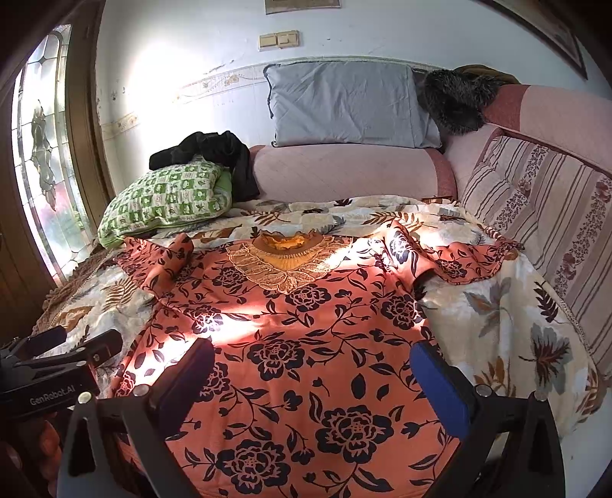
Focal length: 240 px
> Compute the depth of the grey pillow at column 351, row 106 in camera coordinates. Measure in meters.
0.689 m
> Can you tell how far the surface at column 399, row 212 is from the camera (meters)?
0.645 m
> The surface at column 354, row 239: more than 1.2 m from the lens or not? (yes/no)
no
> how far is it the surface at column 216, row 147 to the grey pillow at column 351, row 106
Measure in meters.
0.502 m
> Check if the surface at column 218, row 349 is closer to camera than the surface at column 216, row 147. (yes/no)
yes
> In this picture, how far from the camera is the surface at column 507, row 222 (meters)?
0.468 m
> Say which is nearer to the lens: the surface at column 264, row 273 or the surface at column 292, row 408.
the surface at column 292, row 408
